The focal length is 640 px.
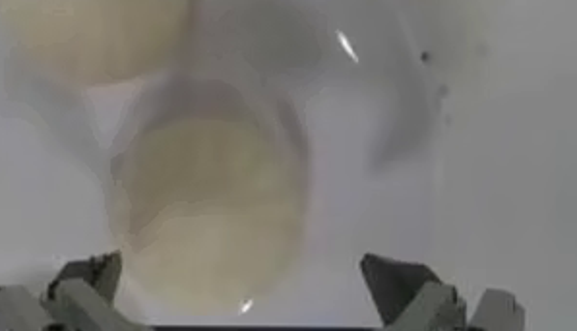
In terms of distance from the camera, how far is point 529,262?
0.322 m

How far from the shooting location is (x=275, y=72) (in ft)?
0.934

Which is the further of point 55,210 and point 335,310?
point 335,310

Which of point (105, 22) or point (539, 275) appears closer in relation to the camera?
point (105, 22)

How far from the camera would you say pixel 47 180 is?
26.2cm

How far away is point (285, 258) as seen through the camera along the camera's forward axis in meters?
0.291

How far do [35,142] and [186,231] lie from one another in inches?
2.98

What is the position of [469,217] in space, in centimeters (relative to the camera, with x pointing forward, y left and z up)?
(31.4, -8.4, -2.4)

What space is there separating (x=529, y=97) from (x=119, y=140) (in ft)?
0.649

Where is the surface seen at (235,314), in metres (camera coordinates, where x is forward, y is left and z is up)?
(0.286, 0.024, -0.066)

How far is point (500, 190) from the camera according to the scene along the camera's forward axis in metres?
0.318

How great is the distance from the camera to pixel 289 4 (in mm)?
282

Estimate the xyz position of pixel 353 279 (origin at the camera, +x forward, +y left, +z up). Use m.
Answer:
(0.299, -0.028, -0.051)

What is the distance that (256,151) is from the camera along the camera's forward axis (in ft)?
0.934

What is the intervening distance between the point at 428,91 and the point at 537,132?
0.204ft

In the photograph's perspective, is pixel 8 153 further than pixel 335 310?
No

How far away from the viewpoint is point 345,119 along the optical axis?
0.962 feet

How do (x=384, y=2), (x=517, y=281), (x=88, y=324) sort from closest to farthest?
(x=88, y=324)
(x=384, y=2)
(x=517, y=281)

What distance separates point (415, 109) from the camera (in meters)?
0.299

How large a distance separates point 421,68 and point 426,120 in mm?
24

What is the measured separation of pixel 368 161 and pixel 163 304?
0.112 meters

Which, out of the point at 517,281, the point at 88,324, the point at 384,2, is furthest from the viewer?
the point at 517,281

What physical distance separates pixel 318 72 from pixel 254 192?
6.1cm
